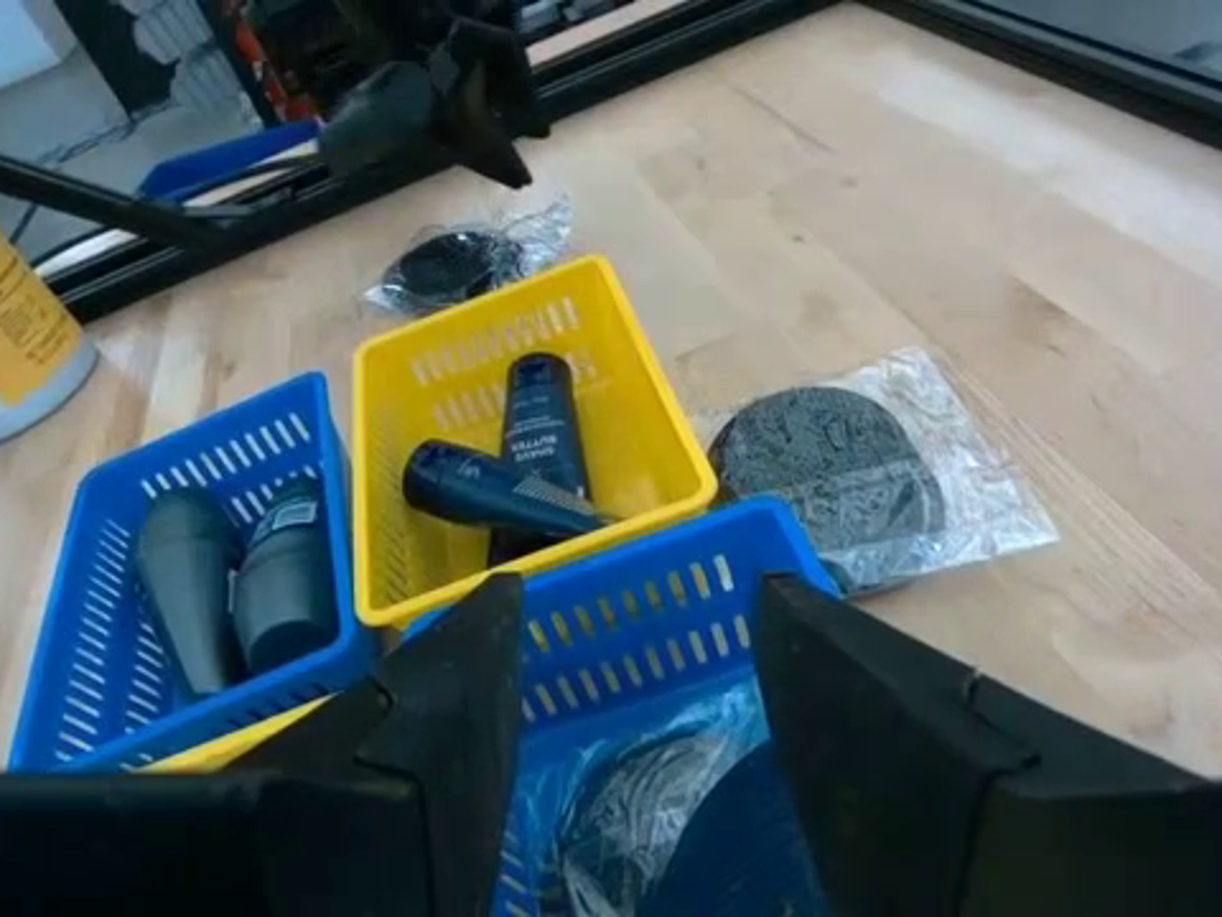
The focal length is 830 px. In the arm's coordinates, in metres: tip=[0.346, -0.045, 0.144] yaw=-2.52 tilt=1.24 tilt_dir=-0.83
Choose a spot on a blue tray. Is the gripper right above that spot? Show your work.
Blue tray: pixel (291, 436)
Spot straight below the gripper: below the image
Offset right in the image ≈ -0.161 m
Offset up in the image ≈ 0.204 m
Image right, in the arm's axes = (cos(yaw), sin(yaw)) = (cos(-2.52), sin(-2.52)) = (-0.813, -0.582)
Image up, in the arm's axes = (-sin(yaw), cos(yaw)) = (0.582, -0.813)
Move = offset right · image right + offset up · image up = -0.161 · (-0.813, -0.582) + 0.204 · (0.582, -0.813) = (0.250, -0.072) m
Target = tip + move = (0.346, -0.045) + (0.250, -0.072) = (0.596, -0.117) m
Distance to move = √(0.250² + (-0.072)²) = 0.260 m
Lined up (within 0.02 m)? 0.260 ≥ 0.02, so no
